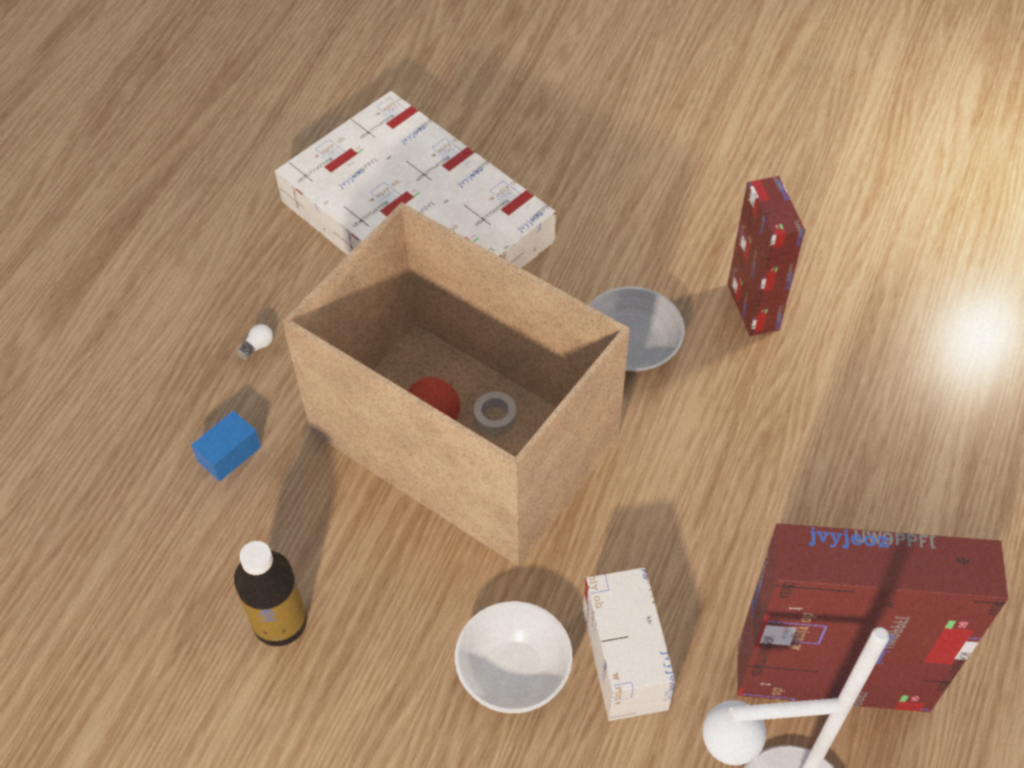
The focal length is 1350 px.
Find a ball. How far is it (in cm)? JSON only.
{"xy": [733, 735], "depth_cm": 111.1}
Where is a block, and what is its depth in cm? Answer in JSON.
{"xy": [226, 446], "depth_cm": 153.3}
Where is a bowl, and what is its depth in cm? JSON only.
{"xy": [513, 657], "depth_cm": 142.3}
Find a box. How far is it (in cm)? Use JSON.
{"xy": [415, 175], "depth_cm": 173.1}
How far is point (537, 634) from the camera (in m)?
1.426
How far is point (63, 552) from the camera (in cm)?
150.3
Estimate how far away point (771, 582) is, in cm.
120.8
